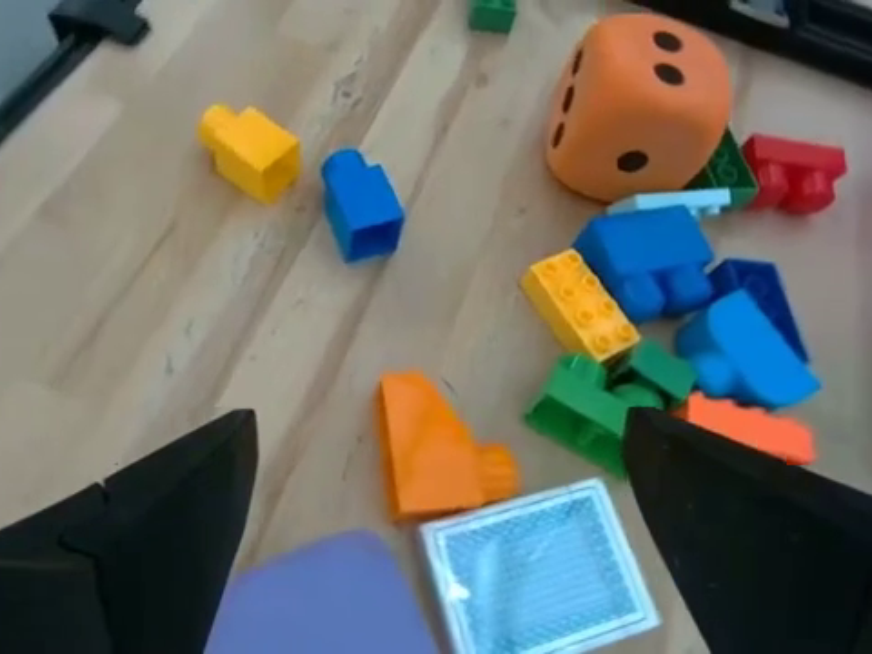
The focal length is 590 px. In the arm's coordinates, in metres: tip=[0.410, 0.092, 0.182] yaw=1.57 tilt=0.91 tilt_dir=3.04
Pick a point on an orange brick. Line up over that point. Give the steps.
Orange brick: at (769, 433)
Where the gripper would land: (376, 544)
Offset right in the picture ≈ 0.195 m
Offset up in the picture ≈ 0.063 m
Picture right, in the arm's axes = (cos(yaw), sin(yaw)) = (cos(1.57), sin(1.57)) = (0.001, 1.000)
Picture up, in the arm's axes = (-sin(yaw), cos(yaw)) = (-1.000, 0.001)
Move = offset right × picture right + offset up × picture up = 0.195 × (0.001, 1.000) + 0.063 × (-1.000, 0.001) = (-0.063, 0.195) m
New position = tip + move = (0.410, 0.092) + (-0.063, 0.195) = (0.347, 0.287) m
Length of the move = √((-0.063)² + 0.195²) = 0.205 m
Lined up to begin with (within 0.02 m)? 0.205 ≥ 0.02, so no
